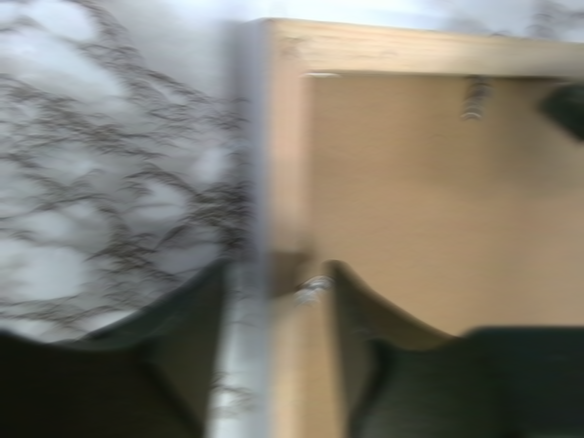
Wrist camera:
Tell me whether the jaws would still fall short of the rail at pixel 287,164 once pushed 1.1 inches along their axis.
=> no
